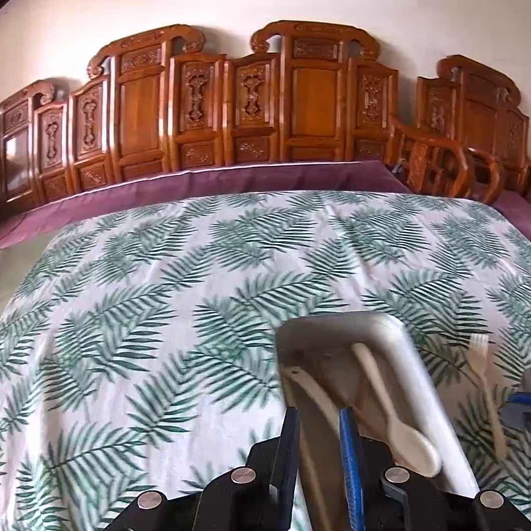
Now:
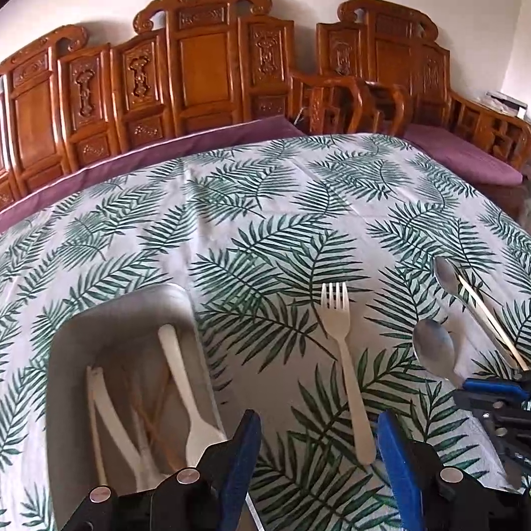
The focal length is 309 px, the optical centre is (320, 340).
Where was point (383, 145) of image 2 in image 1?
[483, 214]
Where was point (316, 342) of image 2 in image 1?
[466, 375]
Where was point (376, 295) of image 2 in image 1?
[498, 347]
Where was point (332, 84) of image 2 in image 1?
[436, 144]
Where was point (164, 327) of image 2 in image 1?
[358, 344]
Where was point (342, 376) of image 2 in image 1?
[484, 401]
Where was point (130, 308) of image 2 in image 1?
[340, 324]
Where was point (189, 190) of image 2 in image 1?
[337, 226]
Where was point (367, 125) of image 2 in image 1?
[465, 188]
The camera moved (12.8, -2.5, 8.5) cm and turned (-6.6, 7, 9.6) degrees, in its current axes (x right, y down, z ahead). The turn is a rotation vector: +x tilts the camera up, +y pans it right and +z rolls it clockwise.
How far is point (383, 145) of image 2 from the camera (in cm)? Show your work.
Same point in image 1: (483, 214)
Lens distortion: too large to triangulate
Depth by eye ~ 57.3 cm
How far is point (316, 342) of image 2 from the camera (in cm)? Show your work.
Same point in image 1: (466, 375)
Lens distortion: too large to triangulate
Depth by eye ~ 25.4 cm
